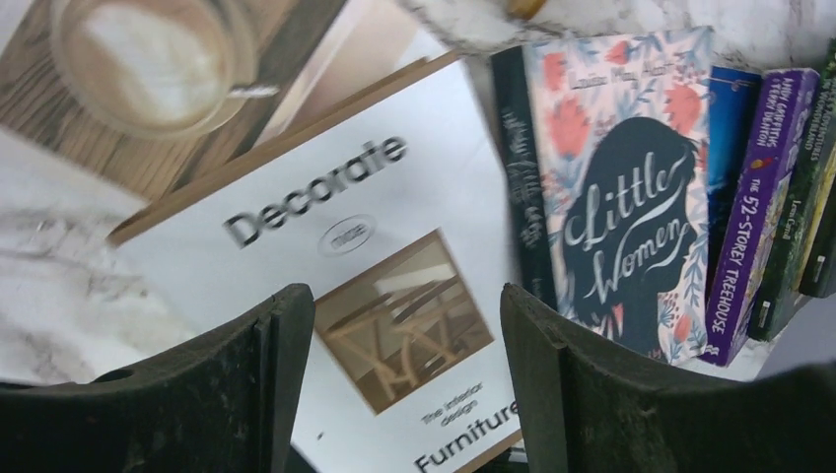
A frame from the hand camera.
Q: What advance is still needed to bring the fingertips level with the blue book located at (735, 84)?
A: It's 6.6 in.
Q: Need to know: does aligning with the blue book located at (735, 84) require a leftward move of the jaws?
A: no
